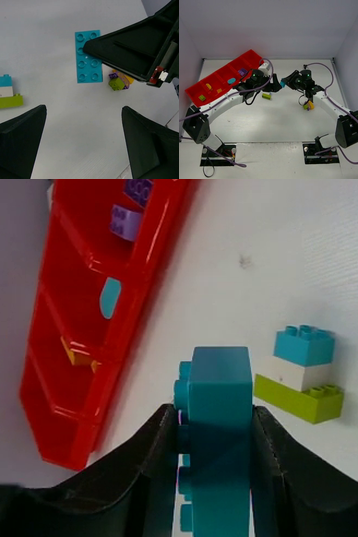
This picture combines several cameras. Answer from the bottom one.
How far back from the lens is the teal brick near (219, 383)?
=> 124 millimetres
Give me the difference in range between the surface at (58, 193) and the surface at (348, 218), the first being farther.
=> 237 millimetres
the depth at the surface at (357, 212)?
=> 286 millimetres
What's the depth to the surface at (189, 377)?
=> 128 millimetres
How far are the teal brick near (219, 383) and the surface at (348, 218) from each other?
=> 226 millimetres
